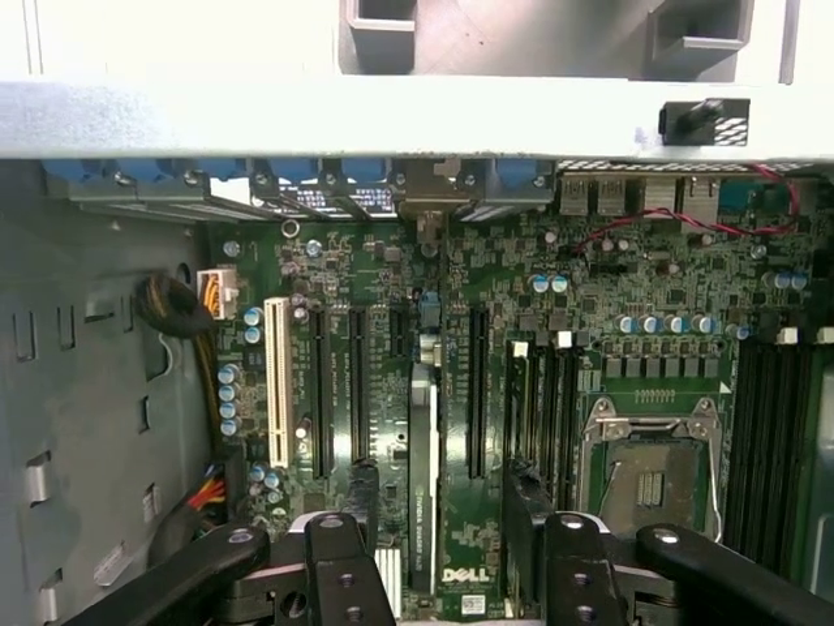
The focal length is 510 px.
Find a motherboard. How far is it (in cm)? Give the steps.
Location: (566, 335)
Edge pixels: (227, 438), (738, 370)
Size in pixels = √((738 - 227)² + (438 - 370)²) = 516 px
Actual size ≈ 27.4 cm
Depth = focal length × actual size / size in pixels = 510 × 27.4 / 516 = 27.1 cm
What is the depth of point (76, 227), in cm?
16.5
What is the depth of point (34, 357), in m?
0.148
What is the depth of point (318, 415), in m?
0.267
